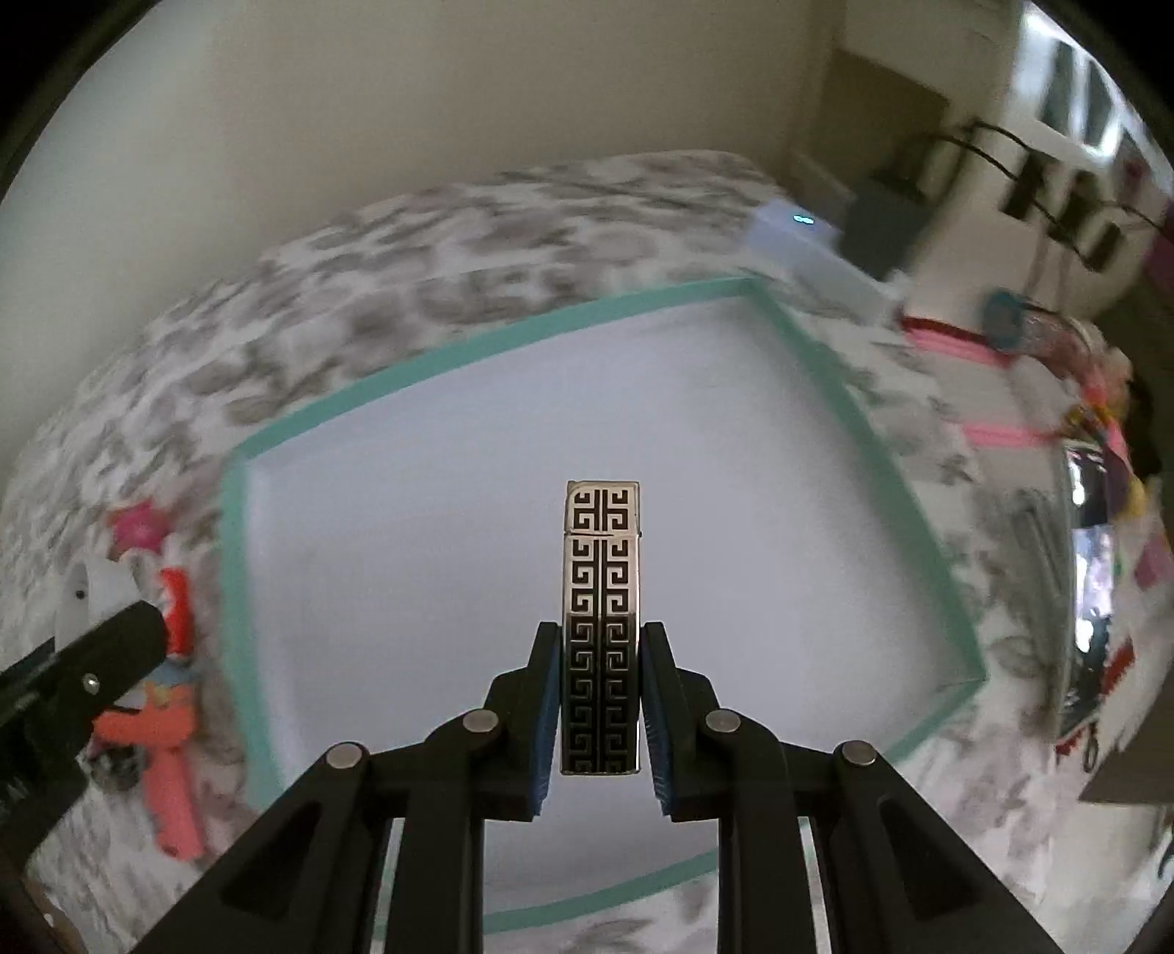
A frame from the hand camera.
Planning a pinch grasp: is the slim metal lighter narrower than the 0.04 meters finger gap?
Answer:
yes
Distance of the tray from the lens?
Answer:
0.180 meters
How far from the camera would you say the slim metal lighter is?
Answer:
0.113 meters
